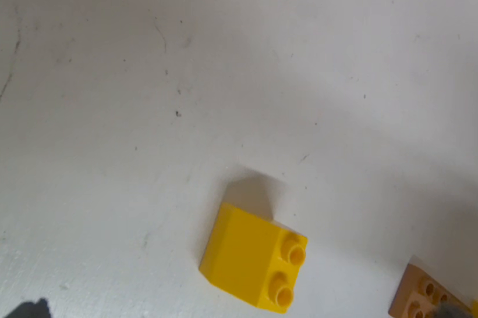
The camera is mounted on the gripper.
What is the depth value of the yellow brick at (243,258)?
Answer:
164 millimetres
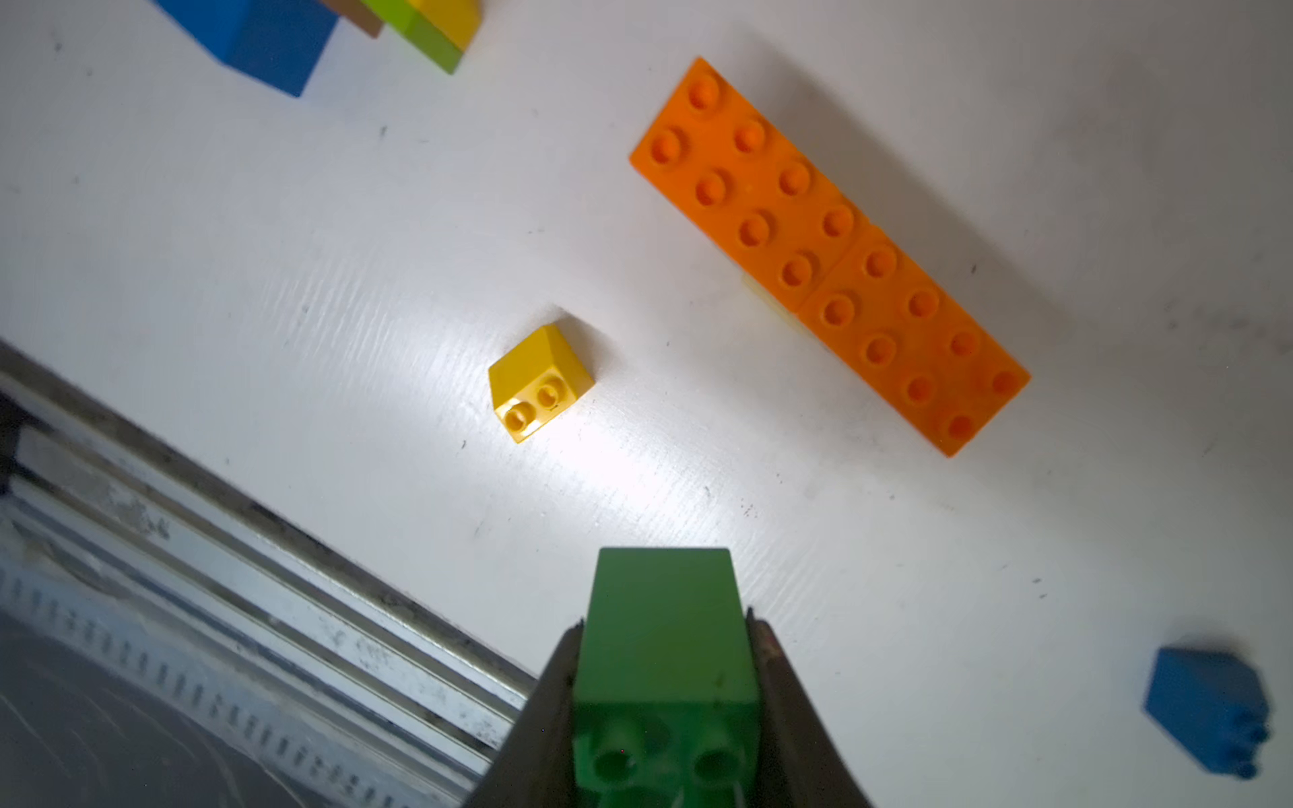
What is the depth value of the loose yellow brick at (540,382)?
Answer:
173 millimetres
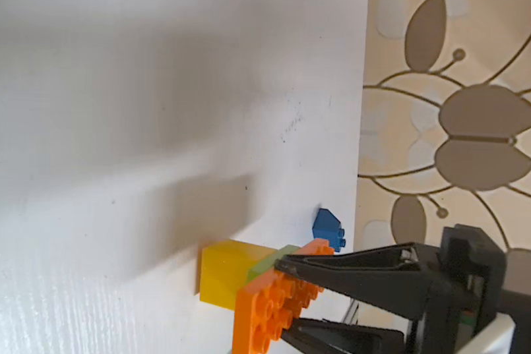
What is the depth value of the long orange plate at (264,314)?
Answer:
237 millimetres
